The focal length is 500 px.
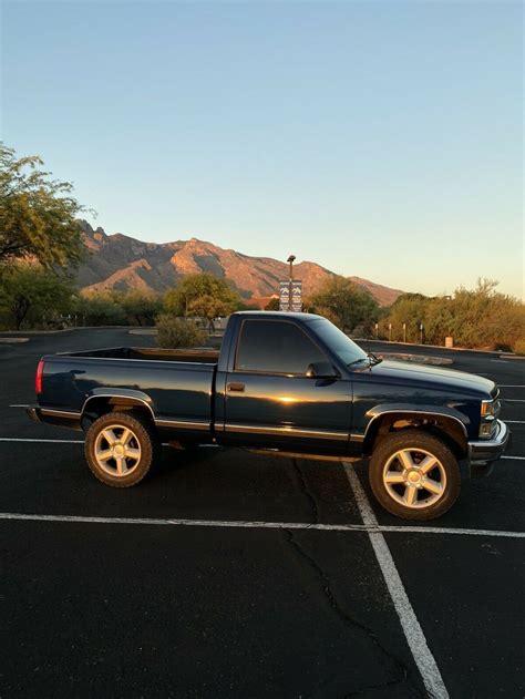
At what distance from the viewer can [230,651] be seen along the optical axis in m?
2.88

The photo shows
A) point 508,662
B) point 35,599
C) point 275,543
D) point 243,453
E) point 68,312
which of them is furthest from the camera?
point 68,312

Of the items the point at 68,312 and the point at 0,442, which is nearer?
the point at 0,442

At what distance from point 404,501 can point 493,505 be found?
1.12m

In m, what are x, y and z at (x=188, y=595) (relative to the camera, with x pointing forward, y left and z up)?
(3.45, 0.51, -1.70)

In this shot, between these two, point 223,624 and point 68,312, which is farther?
point 68,312

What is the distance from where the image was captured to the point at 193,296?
1934 inches

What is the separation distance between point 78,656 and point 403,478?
126 inches

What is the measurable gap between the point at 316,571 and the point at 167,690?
1538 mm

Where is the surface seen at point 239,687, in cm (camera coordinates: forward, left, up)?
(261, 12, -177)

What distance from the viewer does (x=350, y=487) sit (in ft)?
18.8

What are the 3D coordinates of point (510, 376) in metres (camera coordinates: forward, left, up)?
(17.25, -8.56, -0.92)

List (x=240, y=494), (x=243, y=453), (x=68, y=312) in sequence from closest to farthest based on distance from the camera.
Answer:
(x=240, y=494)
(x=243, y=453)
(x=68, y=312)

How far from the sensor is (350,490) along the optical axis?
5.66 metres

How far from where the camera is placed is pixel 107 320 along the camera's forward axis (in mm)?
63531

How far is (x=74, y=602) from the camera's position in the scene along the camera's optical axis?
3.36 metres

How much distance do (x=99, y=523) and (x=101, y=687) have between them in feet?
7.07

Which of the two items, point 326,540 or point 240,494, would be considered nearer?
point 326,540

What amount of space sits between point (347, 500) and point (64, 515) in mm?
2860

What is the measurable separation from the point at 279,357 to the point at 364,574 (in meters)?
2.24

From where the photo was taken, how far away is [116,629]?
3068 millimetres

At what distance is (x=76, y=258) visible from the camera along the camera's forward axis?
1118 inches

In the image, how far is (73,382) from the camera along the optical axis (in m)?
5.68
